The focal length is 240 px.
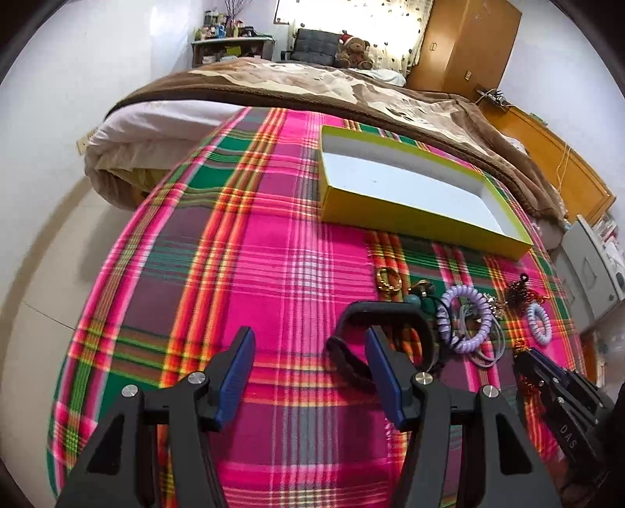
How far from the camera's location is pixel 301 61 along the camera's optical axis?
5.155 ft

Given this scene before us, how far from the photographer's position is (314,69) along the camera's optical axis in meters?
1.15

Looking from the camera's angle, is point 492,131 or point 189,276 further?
point 492,131

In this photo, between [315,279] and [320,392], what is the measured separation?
2.85 inches

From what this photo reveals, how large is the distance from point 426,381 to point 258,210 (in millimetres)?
167

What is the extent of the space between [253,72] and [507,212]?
975mm

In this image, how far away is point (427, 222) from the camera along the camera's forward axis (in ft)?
0.62

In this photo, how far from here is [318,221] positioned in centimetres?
19.4

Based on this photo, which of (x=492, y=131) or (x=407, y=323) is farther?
(x=492, y=131)

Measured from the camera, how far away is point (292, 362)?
0.12 m

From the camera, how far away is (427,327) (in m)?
0.13

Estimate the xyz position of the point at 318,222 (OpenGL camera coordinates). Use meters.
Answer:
(0.008, 0.037, -0.192)

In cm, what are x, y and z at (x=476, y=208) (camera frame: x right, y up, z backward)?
(24.1, 8.6, -27.5)

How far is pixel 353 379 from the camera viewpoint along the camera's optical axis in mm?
120

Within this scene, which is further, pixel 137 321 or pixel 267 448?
pixel 137 321

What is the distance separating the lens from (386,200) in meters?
0.17

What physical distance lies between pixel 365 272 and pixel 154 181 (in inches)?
23.32

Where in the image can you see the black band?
(374, 312)
